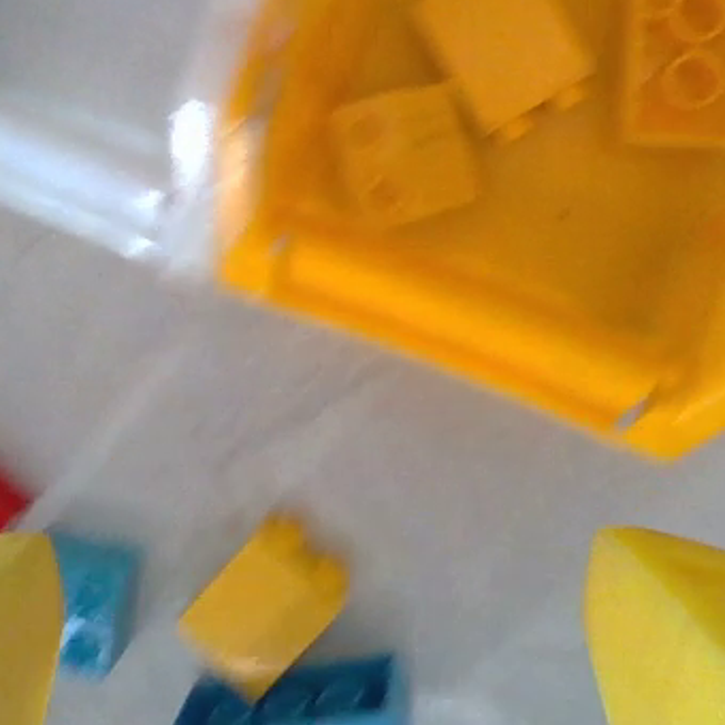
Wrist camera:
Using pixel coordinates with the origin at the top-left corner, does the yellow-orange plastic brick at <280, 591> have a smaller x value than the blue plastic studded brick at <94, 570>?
no

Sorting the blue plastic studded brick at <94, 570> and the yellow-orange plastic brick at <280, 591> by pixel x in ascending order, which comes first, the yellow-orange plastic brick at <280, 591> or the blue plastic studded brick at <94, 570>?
the blue plastic studded brick

